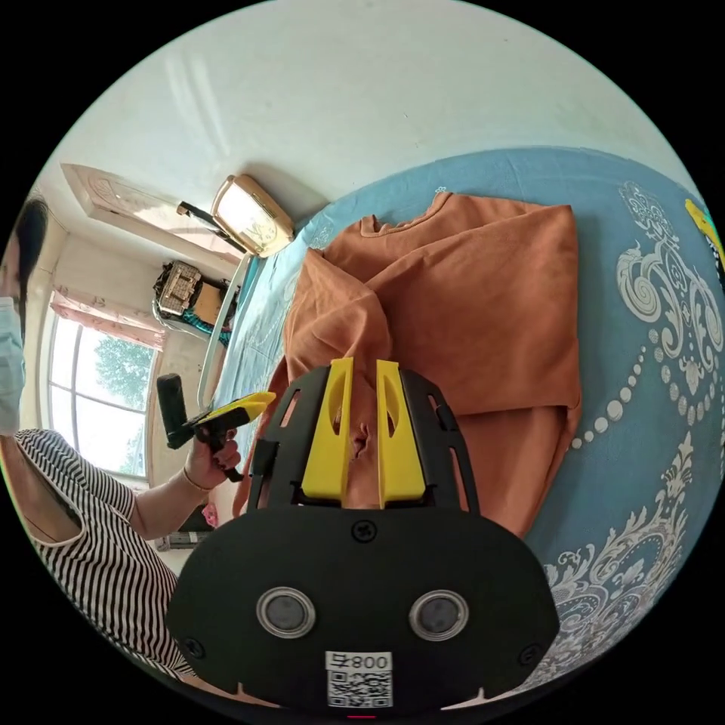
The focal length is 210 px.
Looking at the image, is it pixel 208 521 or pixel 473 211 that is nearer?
pixel 473 211

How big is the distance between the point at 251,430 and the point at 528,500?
2.447 feet

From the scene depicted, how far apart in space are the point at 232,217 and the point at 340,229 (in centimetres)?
72.5

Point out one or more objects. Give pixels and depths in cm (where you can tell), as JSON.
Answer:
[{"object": "daylit window", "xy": [98, 393]}, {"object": "blue patterned bedspread", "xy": [664, 317]}, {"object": "blue patterned bed cover", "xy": [642, 317]}, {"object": "brown long sleeve", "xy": [483, 302], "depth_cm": 25.7}, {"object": "gold-framed clock", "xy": [249, 215], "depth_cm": 77.0}, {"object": "pale plaster wall", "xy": [362, 91]}]

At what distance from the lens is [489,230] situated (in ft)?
0.792

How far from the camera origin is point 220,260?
1.904m

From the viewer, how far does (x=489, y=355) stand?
24.8 cm

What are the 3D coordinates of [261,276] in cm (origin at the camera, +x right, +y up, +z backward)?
(-55.8, 49.7, -100.9)

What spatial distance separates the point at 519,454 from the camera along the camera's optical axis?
0.674 ft

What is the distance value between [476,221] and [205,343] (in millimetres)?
3852

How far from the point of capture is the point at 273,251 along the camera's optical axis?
96.0cm

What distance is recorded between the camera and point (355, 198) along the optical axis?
0.587 m

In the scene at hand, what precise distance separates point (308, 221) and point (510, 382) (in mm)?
960

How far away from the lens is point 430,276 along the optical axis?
1.005ft

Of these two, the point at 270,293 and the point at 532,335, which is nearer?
the point at 532,335

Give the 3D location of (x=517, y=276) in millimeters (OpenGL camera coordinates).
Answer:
(205, 123, -226)

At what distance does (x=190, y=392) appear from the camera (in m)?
2.857

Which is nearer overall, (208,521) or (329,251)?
(329,251)
